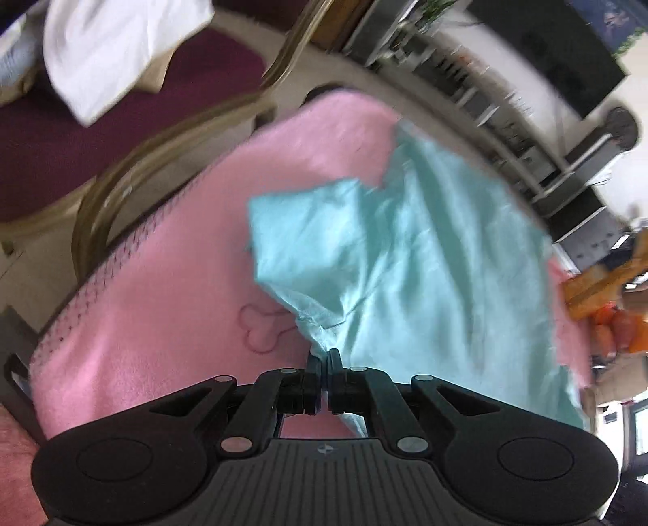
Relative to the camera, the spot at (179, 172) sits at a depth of 22.2 cm.
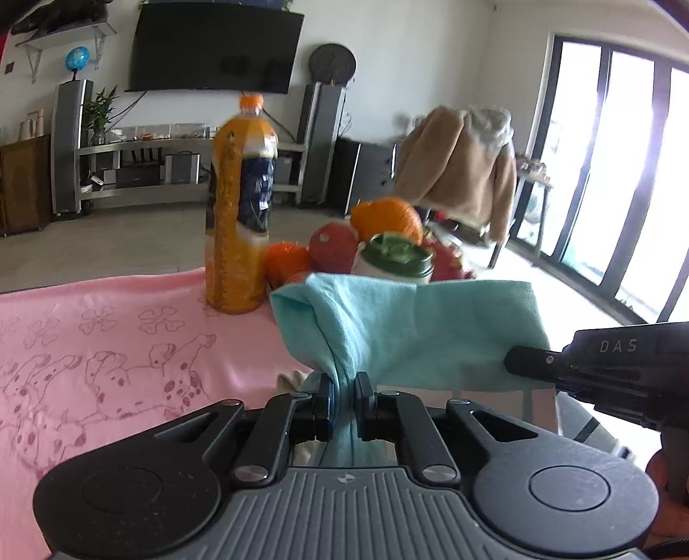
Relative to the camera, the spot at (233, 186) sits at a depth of 34.9 cm.
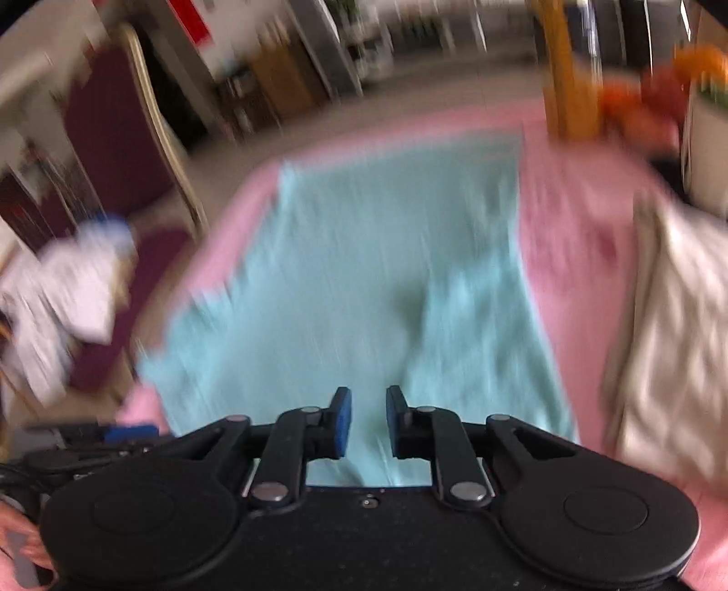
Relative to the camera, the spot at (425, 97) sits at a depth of 167.1 cm.
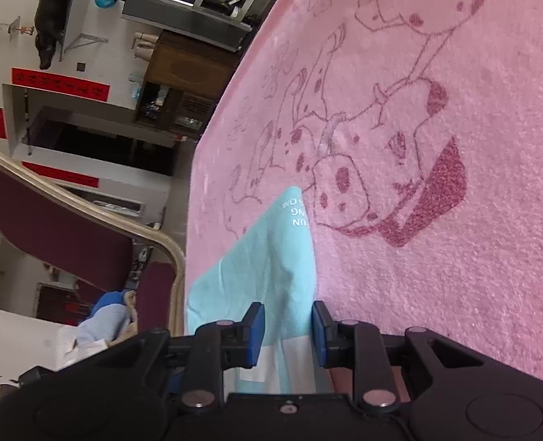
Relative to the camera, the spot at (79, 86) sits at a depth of 231.1 cm.
